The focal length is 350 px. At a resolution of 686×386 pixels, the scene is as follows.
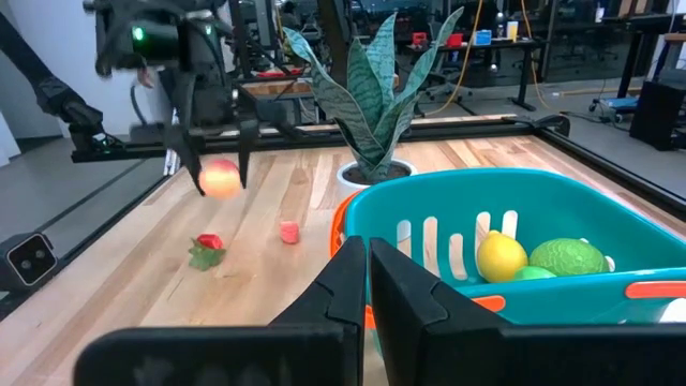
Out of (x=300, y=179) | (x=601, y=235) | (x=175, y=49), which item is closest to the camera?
(x=601, y=235)

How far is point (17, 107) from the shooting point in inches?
126.74

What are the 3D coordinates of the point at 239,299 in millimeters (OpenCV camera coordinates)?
(-102, 106, 345)

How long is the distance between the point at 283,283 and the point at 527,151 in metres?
0.493

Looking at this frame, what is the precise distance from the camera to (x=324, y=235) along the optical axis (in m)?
0.445

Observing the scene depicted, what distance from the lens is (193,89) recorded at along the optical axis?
380 millimetres

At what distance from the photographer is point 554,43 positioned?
11.567 ft

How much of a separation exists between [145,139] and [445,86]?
3.517 m

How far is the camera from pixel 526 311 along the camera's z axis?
199mm

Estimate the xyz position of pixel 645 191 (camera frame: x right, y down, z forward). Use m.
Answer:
(0.394, -0.002, 0.448)

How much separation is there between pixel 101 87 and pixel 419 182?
377.2 cm

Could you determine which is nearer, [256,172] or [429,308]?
[429,308]

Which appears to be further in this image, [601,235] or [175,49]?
[175,49]

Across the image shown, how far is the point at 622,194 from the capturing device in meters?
0.455

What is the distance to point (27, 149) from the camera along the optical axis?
3.418 metres

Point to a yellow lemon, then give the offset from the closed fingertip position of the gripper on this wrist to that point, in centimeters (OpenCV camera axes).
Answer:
(501,257), offset (12.0, 3.5, 17.7)

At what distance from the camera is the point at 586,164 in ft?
1.796

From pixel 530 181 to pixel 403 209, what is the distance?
0.112m
